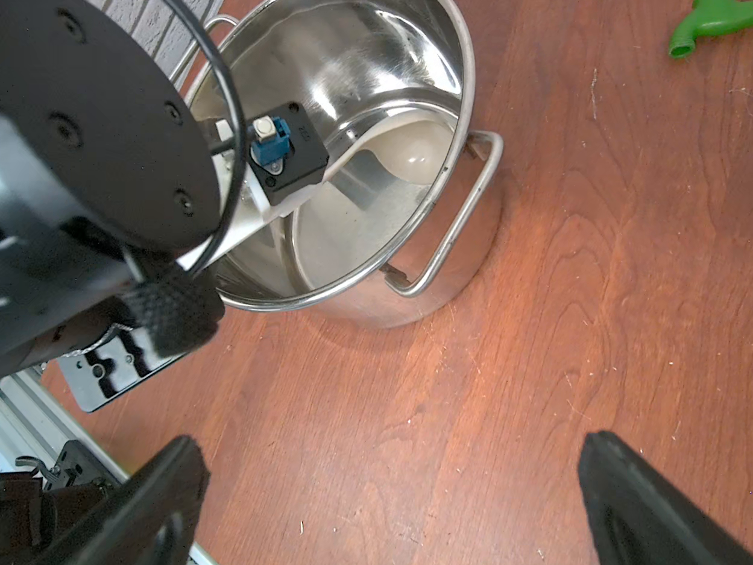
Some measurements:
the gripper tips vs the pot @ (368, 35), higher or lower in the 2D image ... lower
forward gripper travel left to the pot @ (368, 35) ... 38.2 cm
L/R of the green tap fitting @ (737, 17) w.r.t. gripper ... right
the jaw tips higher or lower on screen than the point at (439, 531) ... higher
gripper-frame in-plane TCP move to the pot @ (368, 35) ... left 3.1 cm, up 6.6 cm
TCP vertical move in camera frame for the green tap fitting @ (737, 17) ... up
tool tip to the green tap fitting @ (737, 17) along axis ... 32.7 cm
